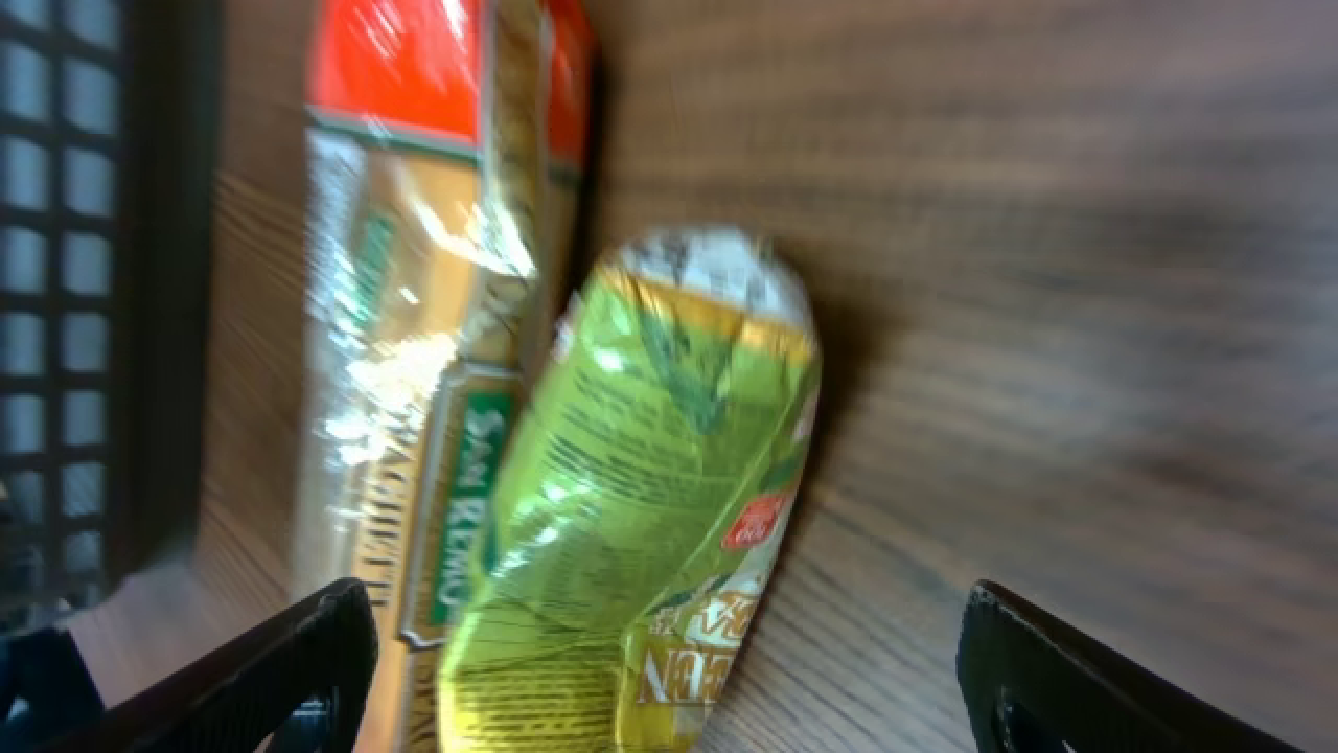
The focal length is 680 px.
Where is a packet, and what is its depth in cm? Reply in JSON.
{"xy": [649, 482], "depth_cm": 12.1}
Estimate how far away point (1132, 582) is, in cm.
12.0
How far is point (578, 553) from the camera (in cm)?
12.7
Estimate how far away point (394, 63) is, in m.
0.154
